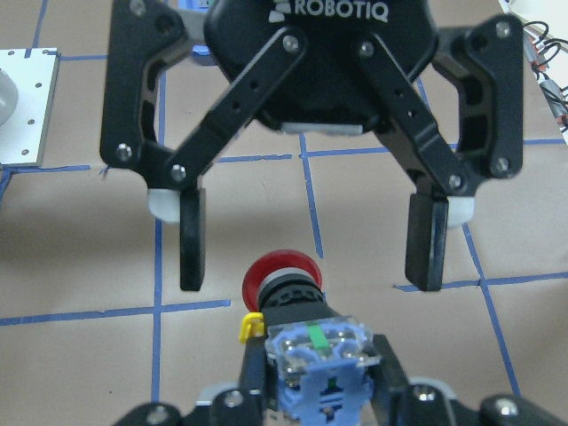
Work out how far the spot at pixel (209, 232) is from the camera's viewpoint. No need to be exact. 63 cm
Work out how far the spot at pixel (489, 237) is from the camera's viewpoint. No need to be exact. 65 cm
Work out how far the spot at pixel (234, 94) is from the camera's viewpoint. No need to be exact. 14 cm
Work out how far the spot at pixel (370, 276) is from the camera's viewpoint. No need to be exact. 61 cm
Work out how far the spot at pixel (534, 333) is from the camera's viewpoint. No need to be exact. 59 cm
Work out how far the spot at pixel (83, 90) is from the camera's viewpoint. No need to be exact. 74 cm
